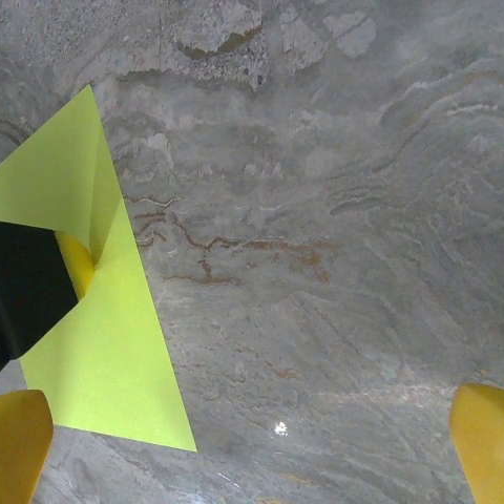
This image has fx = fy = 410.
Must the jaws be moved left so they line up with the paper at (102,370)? yep
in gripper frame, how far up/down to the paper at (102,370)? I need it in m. down 0.098 metres
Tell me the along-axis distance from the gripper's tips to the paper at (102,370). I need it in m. 0.125 metres
